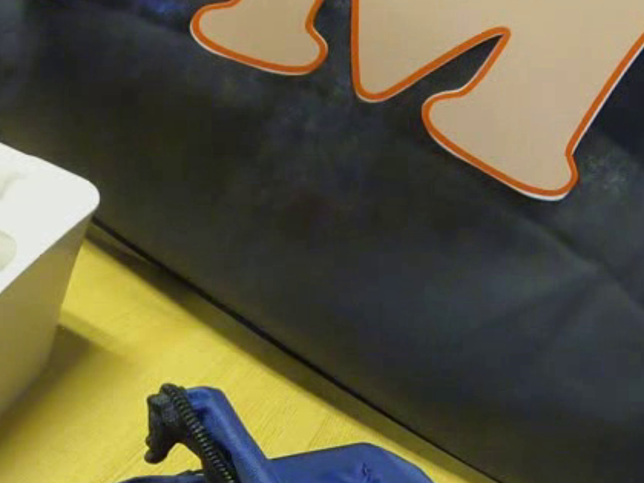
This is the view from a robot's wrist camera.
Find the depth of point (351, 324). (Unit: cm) 51.8 cm
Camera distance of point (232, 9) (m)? 0.393 m
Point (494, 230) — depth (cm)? 42.8 cm
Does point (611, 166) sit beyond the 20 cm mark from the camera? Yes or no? yes
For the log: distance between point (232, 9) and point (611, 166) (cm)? 36.1 cm
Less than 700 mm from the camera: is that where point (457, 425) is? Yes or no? yes
